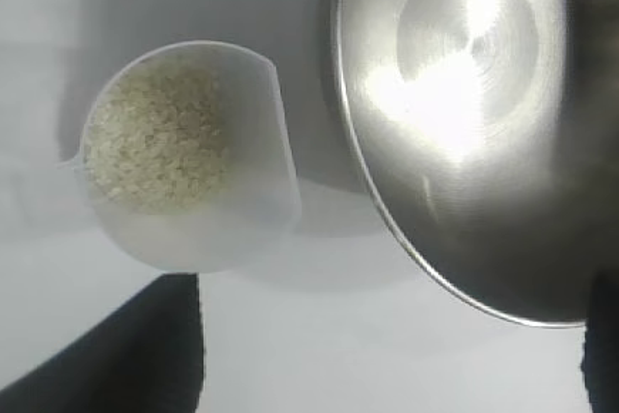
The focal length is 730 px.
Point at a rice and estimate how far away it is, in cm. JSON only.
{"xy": [157, 137], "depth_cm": 29.7}
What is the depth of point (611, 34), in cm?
35.3
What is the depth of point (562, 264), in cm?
30.9
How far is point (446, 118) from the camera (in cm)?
34.9
